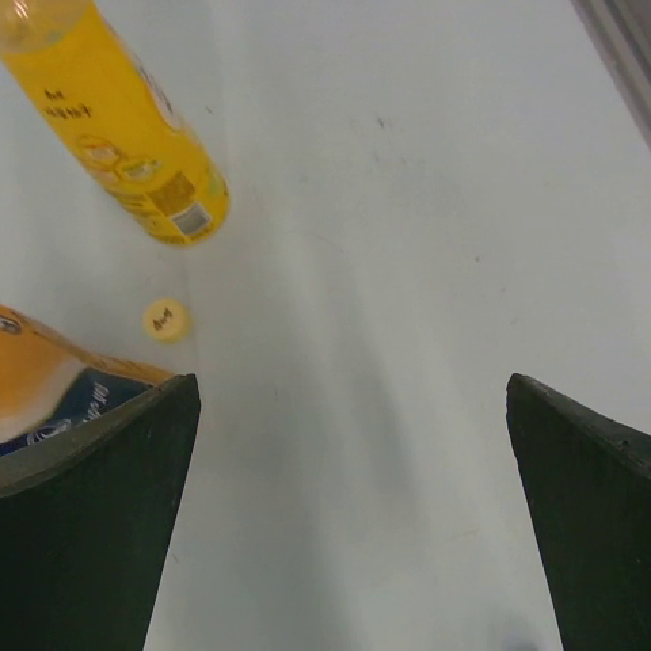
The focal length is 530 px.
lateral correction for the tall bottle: 11.9 cm left
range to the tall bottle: 23.7 cm
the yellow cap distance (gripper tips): 24.3 cm
